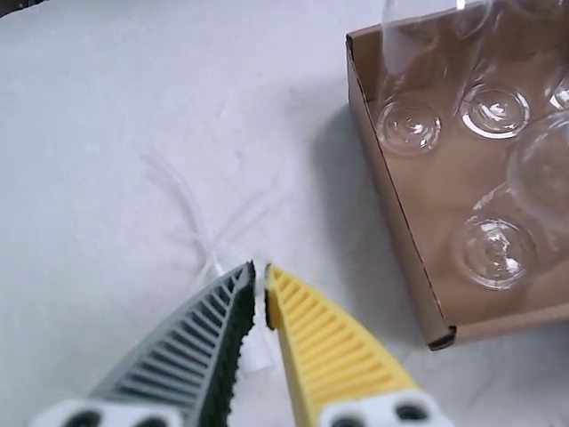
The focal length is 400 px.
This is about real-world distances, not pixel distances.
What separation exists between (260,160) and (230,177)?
0.072 ft

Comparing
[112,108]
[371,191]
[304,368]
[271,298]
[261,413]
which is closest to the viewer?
[304,368]

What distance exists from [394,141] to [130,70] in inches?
8.16

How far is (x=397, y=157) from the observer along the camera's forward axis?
0.753 feet

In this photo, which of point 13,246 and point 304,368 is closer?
point 304,368

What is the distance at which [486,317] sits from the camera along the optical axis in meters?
0.192

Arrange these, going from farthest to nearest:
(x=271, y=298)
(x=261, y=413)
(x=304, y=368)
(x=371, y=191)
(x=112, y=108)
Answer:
(x=112, y=108)
(x=371, y=191)
(x=261, y=413)
(x=271, y=298)
(x=304, y=368)

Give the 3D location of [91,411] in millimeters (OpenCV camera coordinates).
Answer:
(-36, 36, 74)

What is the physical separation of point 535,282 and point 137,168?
239 millimetres

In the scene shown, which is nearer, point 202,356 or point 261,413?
point 202,356

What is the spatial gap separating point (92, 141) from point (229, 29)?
0.434 feet

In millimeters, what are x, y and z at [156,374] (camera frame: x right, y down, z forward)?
(-28, 35, 87)

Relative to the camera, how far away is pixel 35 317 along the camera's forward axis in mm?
233

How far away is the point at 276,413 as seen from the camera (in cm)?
19.2

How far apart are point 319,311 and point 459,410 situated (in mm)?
112

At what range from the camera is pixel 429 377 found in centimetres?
18.8

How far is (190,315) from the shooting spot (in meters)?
0.110

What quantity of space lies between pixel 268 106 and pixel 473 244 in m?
0.154

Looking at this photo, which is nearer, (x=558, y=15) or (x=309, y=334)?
(x=309, y=334)

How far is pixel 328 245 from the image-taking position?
0.732 ft

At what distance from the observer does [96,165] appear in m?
0.273

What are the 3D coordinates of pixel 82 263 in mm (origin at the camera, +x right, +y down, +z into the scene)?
(-123, 30, 243)

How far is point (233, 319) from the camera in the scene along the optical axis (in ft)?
0.365
